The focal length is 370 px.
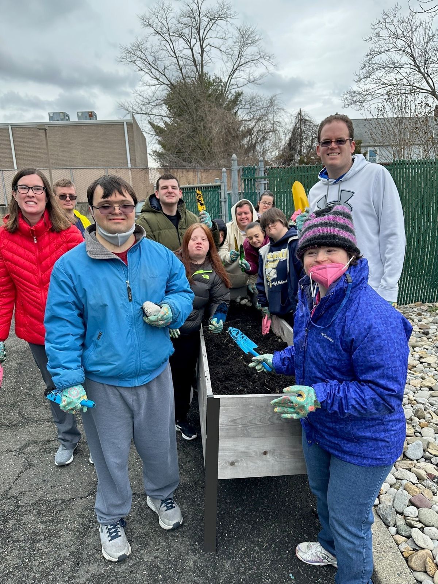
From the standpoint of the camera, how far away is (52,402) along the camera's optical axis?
297cm

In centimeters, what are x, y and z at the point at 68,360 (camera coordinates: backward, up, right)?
(-181, -33, -74)

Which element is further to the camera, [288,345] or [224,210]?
[224,210]

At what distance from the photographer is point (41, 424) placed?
3.65 metres

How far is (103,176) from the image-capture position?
1985 millimetres

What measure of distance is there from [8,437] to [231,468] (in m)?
2.46

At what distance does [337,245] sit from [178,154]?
24080 mm

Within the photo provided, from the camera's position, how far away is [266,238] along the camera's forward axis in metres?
3.92

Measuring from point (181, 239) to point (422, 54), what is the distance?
8.90m

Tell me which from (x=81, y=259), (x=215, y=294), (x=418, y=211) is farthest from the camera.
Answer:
(x=418, y=211)

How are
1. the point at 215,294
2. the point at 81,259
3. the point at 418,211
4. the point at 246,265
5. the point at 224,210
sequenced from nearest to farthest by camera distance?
the point at 81,259
the point at 215,294
the point at 246,265
the point at 418,211
the point at 224,210

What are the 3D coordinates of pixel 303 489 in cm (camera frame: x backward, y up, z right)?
(-262, -140, 60)

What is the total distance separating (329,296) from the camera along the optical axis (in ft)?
5.08

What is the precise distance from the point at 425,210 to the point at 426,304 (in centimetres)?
153

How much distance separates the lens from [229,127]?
21.4 metres

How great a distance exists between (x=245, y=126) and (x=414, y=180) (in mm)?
18177

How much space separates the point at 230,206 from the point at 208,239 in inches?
251

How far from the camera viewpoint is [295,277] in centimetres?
308

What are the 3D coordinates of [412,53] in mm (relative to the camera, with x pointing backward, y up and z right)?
(-8836, 5706, 4648)

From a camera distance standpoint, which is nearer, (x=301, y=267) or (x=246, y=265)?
(x=301, y=267)

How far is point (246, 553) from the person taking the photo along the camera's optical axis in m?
2.13

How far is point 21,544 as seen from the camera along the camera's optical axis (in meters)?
2.28

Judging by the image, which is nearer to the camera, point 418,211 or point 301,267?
point 301,267
